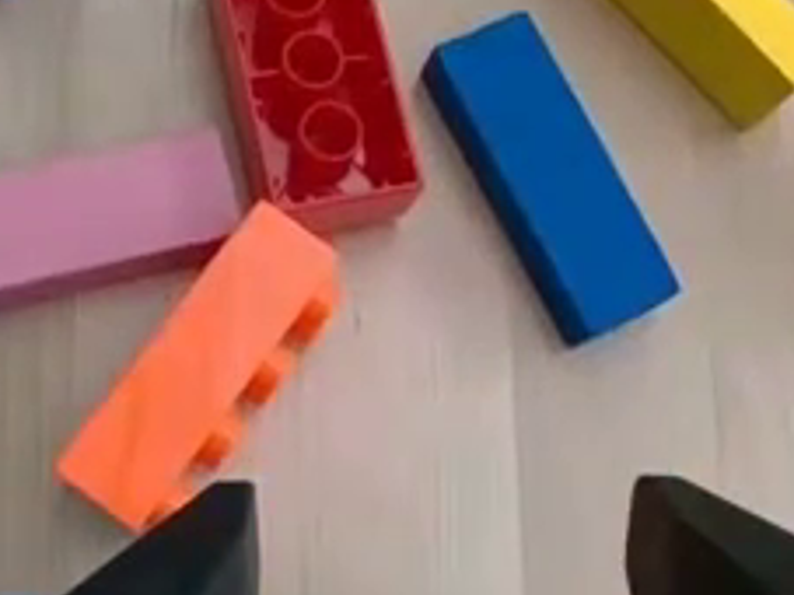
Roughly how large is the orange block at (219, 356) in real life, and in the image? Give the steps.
True size ≈ 6.3 cm
Edges: (104, 506), (314, 235)
Size in the image = √((314 - 104)² + (506 - 235)²) = 343 px
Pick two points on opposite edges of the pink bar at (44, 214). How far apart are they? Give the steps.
True size ≈ 2.5 cm
Edges: (36, 170), (61, 293)
Size in the image = √((61 - 36)² + (293 - 170)²) = 126 px
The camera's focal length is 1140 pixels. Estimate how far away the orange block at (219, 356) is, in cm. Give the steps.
Distance = focal length × true size / size in the image = 1140 × 6.3 / 343 = 20.9 cm
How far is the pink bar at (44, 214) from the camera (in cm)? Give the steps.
Distance = focal length × true size / size in the image = 1140 × 2.5 / 126 = 22.6 cm
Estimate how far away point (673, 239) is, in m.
0.26
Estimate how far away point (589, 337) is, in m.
0.24
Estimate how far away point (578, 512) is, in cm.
24.4
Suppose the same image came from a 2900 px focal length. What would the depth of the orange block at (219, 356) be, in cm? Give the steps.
Distance = focal length × true size / size in the image = 2900 × 6.3 / 343 = 53.3 cm
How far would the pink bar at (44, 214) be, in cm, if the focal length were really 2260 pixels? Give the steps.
Distance = focal length × true size / size in the image = 2260 × 2.5 / 126 = 44.8 cm
